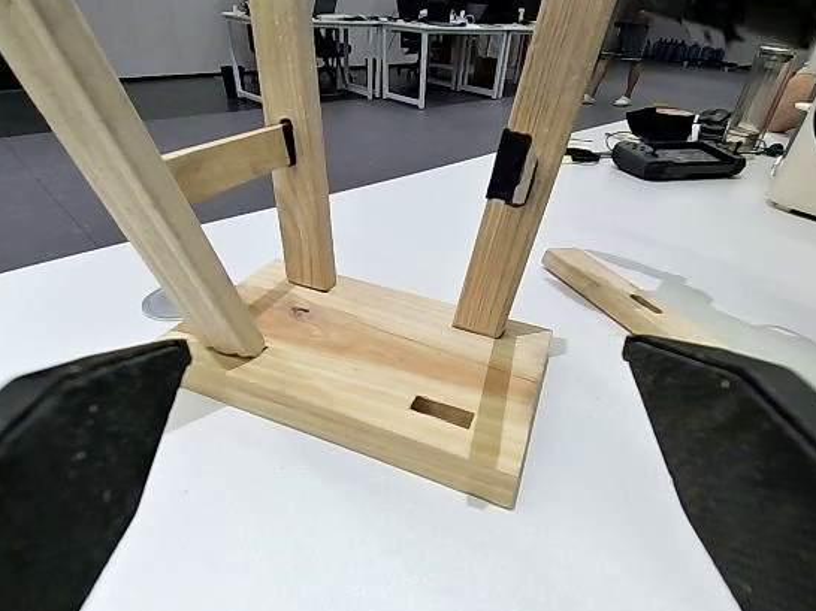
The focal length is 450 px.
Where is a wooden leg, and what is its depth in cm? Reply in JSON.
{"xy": [24, 5], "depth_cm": 13.7}
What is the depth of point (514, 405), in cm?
25.1
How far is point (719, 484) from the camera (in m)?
0.069
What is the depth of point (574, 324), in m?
0.367
